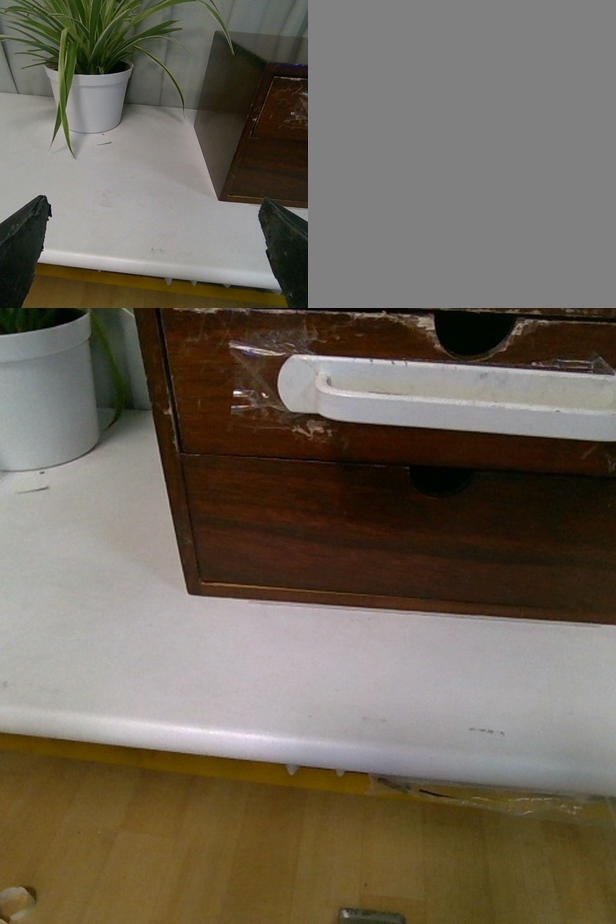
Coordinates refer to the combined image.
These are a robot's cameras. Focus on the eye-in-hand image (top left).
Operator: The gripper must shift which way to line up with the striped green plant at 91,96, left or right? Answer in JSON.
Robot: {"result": "left"}
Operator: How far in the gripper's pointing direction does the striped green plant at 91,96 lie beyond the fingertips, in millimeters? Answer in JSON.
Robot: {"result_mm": 411}
